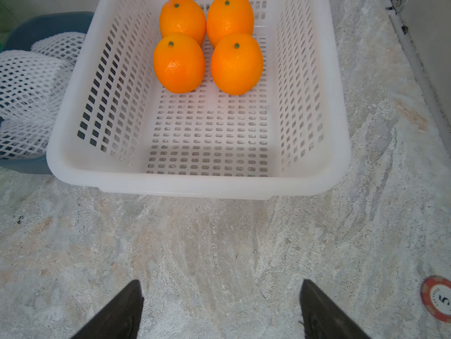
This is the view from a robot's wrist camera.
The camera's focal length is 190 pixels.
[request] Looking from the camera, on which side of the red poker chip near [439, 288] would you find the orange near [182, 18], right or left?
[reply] left
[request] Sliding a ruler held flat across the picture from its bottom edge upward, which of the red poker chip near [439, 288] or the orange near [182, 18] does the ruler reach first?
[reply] the red poker chip
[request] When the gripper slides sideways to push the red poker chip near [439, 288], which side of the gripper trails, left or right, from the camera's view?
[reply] left
